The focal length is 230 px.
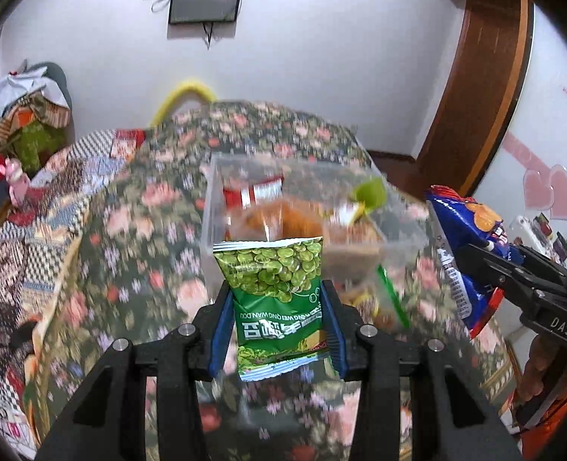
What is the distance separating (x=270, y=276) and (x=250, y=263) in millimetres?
11

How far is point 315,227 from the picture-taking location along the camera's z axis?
8.06 inches

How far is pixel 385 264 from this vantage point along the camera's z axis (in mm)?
265

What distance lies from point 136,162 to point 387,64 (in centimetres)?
188.6

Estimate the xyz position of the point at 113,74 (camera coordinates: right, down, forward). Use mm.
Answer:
(-1063, -979, 893)

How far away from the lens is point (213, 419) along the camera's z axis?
0.468 ft

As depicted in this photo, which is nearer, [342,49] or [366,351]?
[366,351]

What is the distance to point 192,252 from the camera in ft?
0.858

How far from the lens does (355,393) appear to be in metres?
0.178

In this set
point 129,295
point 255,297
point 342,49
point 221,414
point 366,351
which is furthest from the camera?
point 342,49

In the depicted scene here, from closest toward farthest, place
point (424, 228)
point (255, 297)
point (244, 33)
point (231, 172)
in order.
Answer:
1. point (255, 297)
2. point (231, 172)
3. point (424, 228)
4. point (244, 33)

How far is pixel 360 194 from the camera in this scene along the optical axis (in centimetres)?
32.0

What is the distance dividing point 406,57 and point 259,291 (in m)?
2.151

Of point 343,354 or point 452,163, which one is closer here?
point 343,354

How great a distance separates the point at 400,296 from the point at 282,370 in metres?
0.241

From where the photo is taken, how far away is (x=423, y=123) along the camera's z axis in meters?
1.865

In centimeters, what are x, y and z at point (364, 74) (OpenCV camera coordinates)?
(62.4, -119.2, 139.8)

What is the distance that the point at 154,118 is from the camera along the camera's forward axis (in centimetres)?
124.2

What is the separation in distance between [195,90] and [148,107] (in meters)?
0.336

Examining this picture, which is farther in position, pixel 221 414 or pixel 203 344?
pixel 221 414

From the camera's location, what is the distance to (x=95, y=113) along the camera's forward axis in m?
1.014

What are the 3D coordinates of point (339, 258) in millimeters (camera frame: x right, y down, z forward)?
(56, 28, 225)

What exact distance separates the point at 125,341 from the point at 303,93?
67.94 inches
